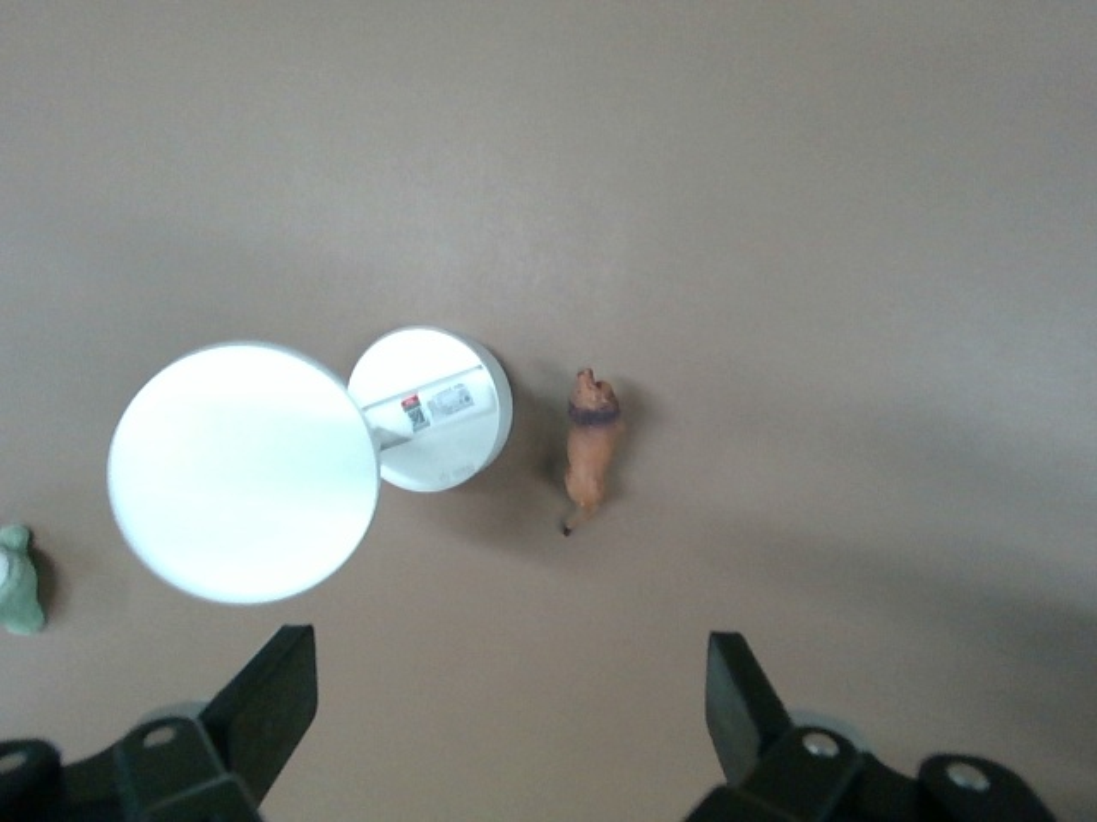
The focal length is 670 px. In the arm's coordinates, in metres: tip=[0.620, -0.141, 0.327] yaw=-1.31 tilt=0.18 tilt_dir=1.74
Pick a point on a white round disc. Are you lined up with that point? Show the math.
White round disc: at (242, 466)
Spot straight below the gripper: (623, 470)
Offset right in the picture ≈ -0.147 m
Offset up in the picture ≈ 0.034 m
Picture right, in the arm's axes = (cos(yaw), sin(yaw)) = (cos(-1.31), sin(-1.31)) = (0.258, -0.966)
Picture up, in the arm's axes = (-sin(yaw), cos(yaw)) = (0.966, 0.258)
Move = offset right × picture right + offset up × picture up = -0.147 × (0.258, -0.966) + 0.034 × (0.966, 0.258) = (-0.005, 0.151) m
Target = tip + move = (0.620, -0.141) + (-0.005, 0.151) = (0.615, 0.010) m
Length of the move = √((-0.005)² + 0.151²) = 0.151 m
Lined up (within 0.02 m)? 0.151 ≥ 0.02, so no
